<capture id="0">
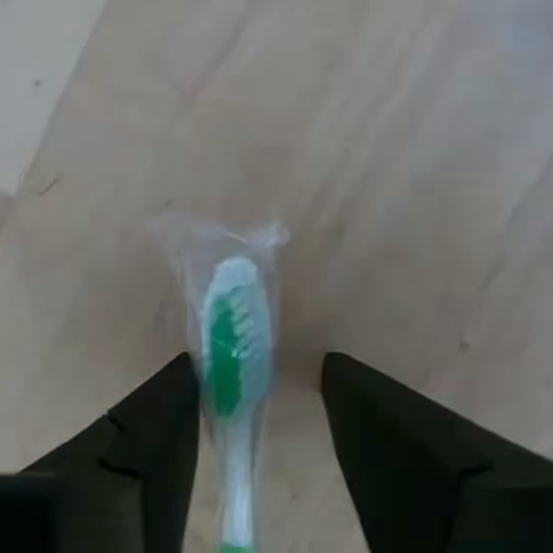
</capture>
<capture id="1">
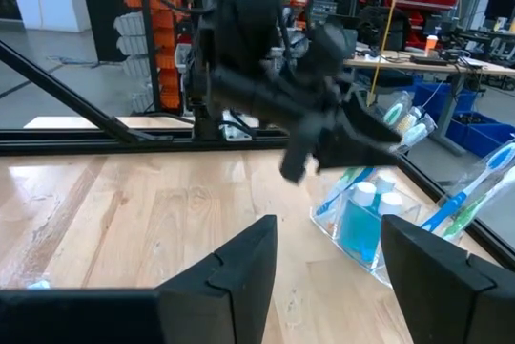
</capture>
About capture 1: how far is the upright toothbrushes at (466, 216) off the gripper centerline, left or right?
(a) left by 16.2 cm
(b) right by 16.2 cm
b
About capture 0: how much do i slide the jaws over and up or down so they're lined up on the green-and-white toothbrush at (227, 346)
left by 0.8 cm and up by 1.0 cm
